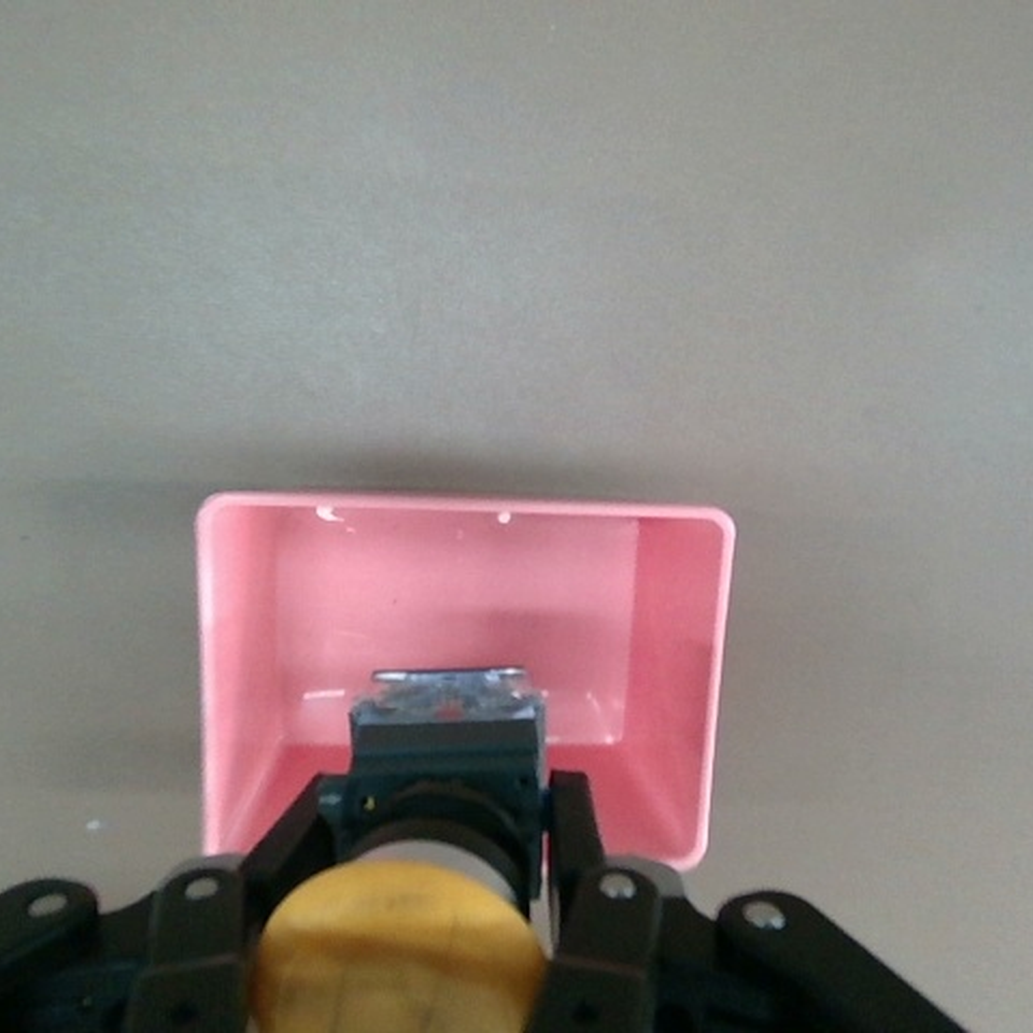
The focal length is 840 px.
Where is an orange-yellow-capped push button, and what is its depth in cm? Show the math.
Position in the image: (401, 950)
Endpoints: (257, 945), (541, 945)
Apparent size = 541 - 257 = 284 px
Physical size ≈ 3.6 cm
Depth = focal length · physical size / apparent size = 840 · 3.6 / 284 = 10.6 cm
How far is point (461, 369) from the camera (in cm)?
28.6
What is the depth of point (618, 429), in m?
0.295
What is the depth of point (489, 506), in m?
0.228
